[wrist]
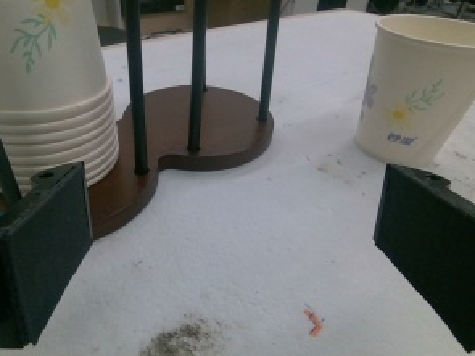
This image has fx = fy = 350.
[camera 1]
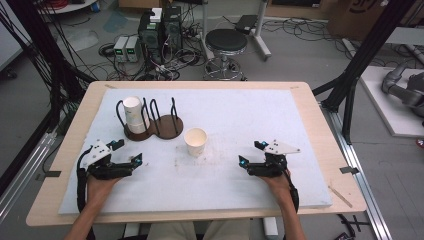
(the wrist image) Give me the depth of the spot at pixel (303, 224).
~18.6 centimetres
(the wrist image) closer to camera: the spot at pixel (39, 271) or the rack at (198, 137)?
the spot at pixel (39, 271)
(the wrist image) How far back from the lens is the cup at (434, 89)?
~20.5 centimetres
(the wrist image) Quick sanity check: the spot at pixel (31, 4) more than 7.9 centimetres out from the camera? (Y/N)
Y
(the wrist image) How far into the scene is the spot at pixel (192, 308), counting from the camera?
~13.9 centimetres
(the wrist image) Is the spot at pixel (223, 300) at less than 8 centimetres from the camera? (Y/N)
N
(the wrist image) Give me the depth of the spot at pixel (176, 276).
~15.0 centimetres
